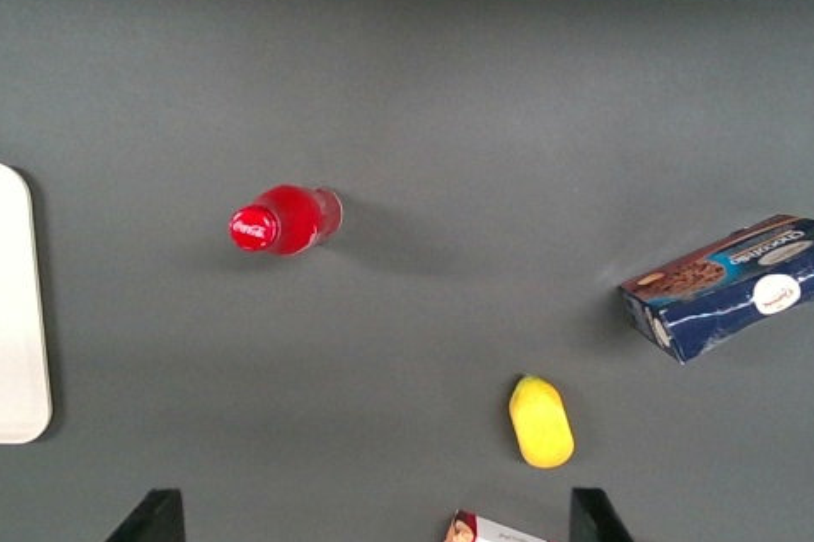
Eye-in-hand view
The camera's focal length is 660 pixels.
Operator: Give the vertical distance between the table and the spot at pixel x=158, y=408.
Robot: ~0 mm
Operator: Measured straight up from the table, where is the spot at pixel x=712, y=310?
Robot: ~126 mm
